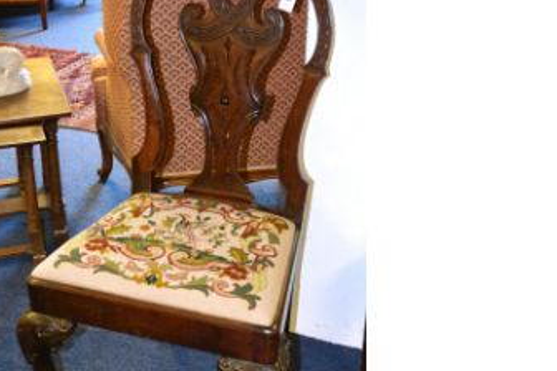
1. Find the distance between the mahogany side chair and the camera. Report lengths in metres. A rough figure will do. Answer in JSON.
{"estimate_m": 2.2}
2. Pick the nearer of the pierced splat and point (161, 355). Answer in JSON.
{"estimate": "pierced splat"}
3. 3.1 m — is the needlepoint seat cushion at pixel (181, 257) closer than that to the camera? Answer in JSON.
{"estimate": true}
